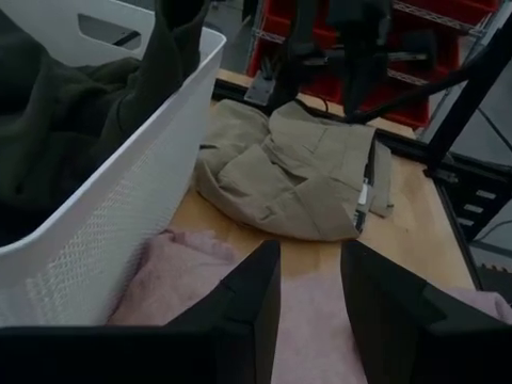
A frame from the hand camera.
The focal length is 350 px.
To point directly at the white bin at (47, 281), which way does the arm need to shift in the wrist camera view, upward or downward?
down
To point directly at the dark cloth at (37, 116), which way does the arm need to shift in the wrist camera view, upward or downward?
up
What is the lateral distance, with direction, from the gripper tips to the white bin at (47, 281)?
left: 12.4 centimetres
